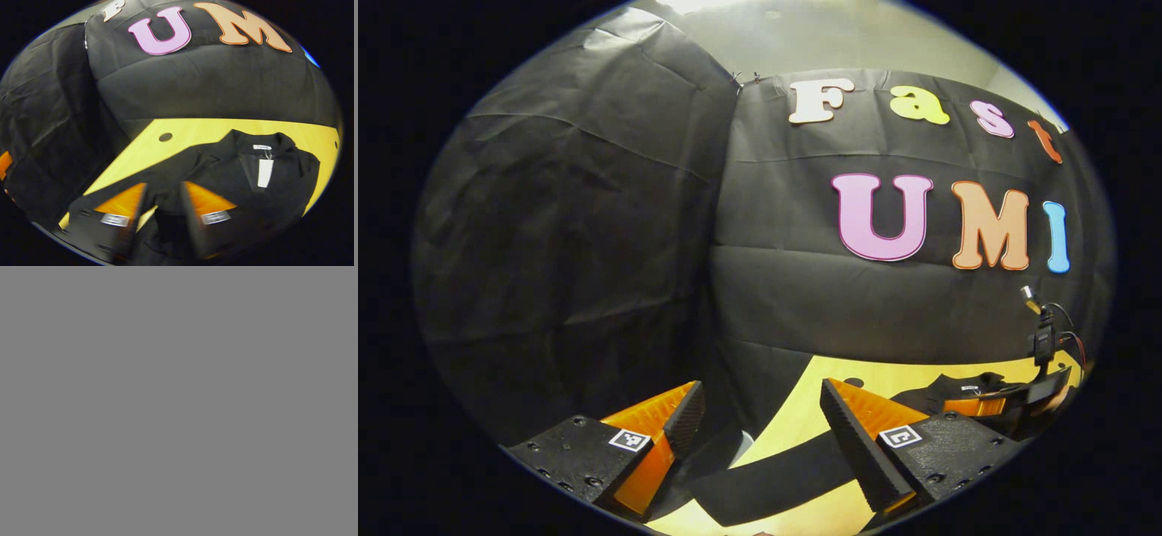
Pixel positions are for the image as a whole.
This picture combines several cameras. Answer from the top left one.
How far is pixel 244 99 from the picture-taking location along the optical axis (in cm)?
44.4

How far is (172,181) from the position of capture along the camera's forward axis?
258 mm

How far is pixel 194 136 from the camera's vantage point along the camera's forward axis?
42.7 cm

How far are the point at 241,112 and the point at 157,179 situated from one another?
0.462 meters

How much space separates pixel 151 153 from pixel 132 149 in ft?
0.330

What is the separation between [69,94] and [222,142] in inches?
31.63

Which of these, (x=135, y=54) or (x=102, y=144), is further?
(x=102, y=144)

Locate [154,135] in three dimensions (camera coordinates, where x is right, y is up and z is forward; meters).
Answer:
(-0.092, -0.011, 0.494)

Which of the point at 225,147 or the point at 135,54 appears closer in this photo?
the point at 225,147

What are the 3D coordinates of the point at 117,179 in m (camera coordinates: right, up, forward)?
(-0.174, -0.156, 0.305)

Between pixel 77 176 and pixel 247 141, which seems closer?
pixel 247 141

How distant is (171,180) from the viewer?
0.859 ft

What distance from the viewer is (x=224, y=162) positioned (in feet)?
0.899

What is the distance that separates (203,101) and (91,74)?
79.0 centimetres

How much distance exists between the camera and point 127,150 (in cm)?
44.1

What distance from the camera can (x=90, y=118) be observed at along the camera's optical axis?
66.7 cm

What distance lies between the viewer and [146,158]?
37.4cm
